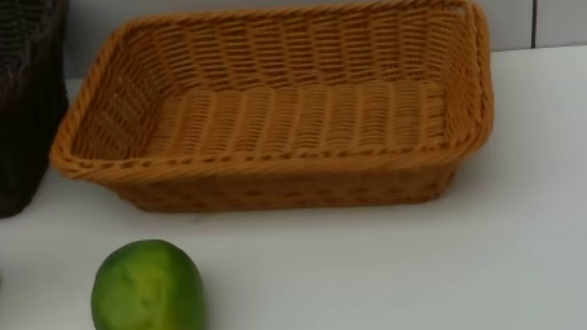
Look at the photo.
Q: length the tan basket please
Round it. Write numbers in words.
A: Thirty centimetres.
